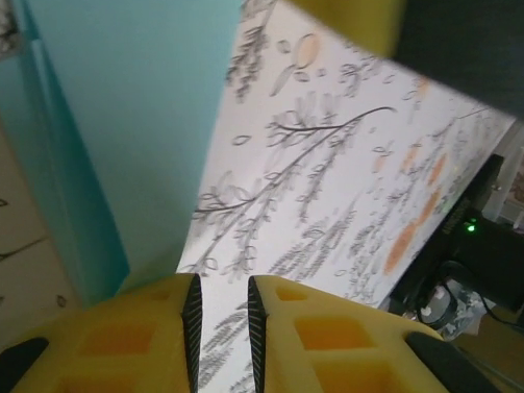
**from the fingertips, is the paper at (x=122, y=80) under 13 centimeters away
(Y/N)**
Y

